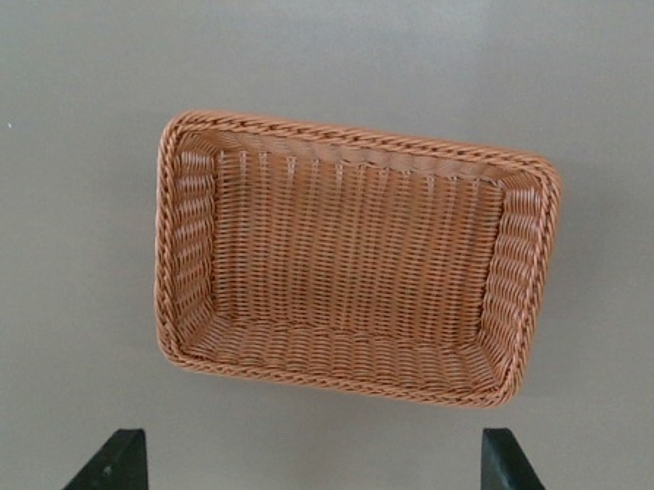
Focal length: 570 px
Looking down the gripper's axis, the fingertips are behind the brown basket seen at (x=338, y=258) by thirty-nine centimetres.
